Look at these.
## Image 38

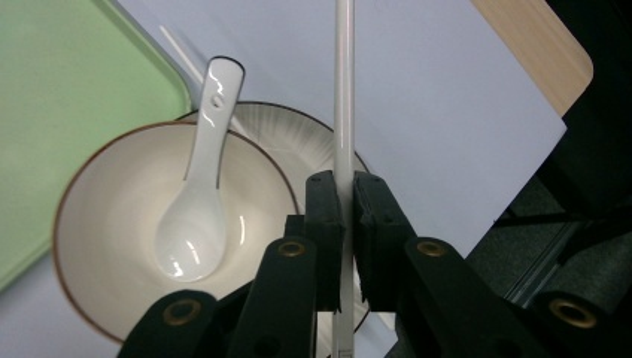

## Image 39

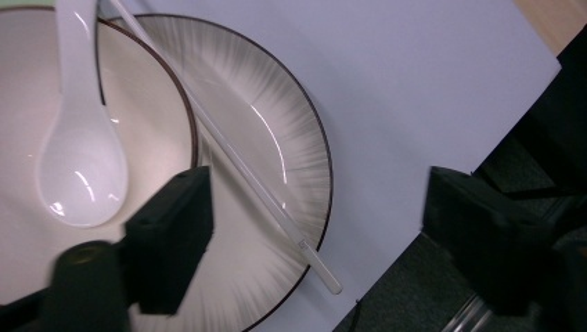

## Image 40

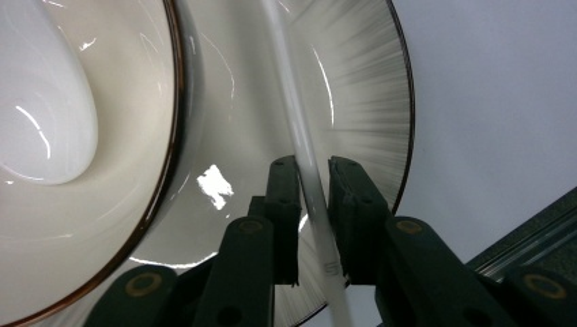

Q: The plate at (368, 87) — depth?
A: ~0.113 metres
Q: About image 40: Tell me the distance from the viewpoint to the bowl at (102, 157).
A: ~0.108 metres
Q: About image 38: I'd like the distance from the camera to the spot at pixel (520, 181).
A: ~0.284 metres
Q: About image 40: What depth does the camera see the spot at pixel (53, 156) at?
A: ~0.103 metres
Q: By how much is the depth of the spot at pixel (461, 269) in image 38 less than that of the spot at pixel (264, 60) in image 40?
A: 0.059 metres
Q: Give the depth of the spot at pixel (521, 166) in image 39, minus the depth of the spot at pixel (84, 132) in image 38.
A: 0.704 metres
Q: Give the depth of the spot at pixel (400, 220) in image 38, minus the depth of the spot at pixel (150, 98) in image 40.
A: -0.034 metres
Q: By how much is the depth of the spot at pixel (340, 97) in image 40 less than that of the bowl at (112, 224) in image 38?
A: 0.061 metres
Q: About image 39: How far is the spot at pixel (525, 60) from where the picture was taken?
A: ~0.231 metres
